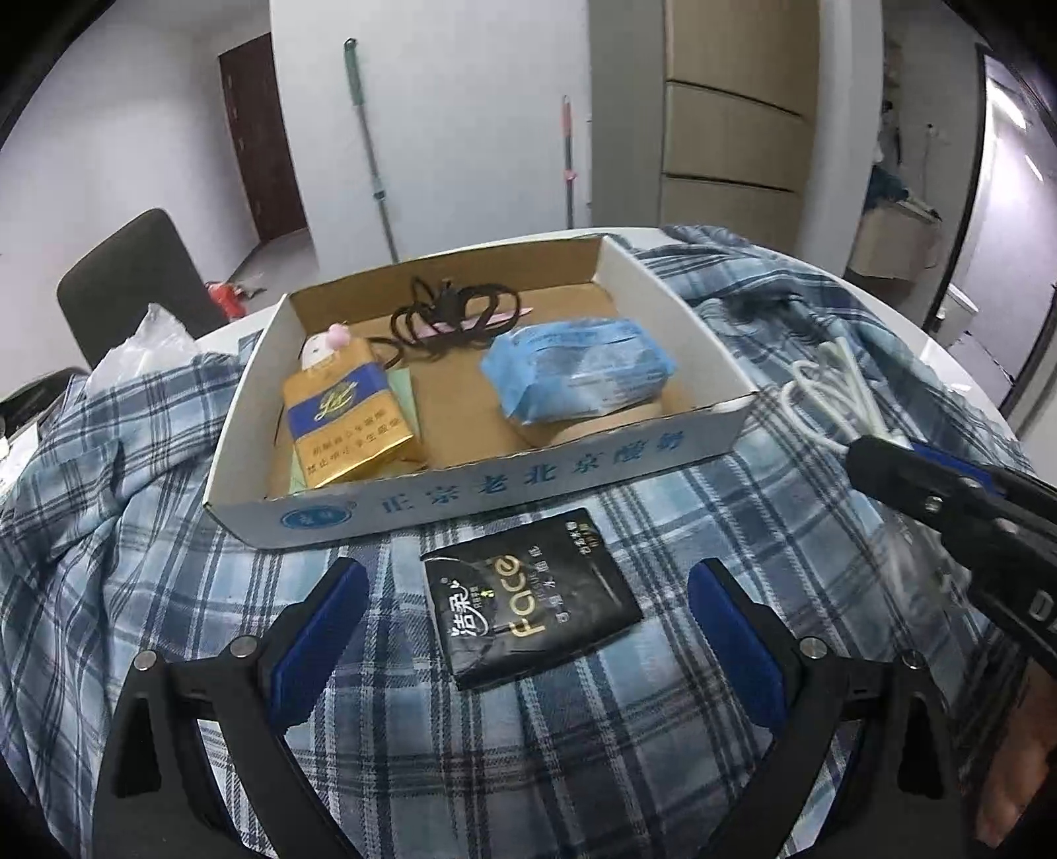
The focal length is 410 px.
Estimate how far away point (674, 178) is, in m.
0.78
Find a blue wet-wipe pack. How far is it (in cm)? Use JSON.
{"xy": [578, 368], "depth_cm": 16.8}
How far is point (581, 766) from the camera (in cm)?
10.1
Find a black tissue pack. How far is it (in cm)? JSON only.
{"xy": [519, 600], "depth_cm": 12.1}
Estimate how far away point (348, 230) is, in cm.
108.1
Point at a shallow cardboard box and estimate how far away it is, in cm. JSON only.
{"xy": [482, 466], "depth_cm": 14.1}
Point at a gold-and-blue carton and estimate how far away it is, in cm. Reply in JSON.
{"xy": [347, 421], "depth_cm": 16.8}
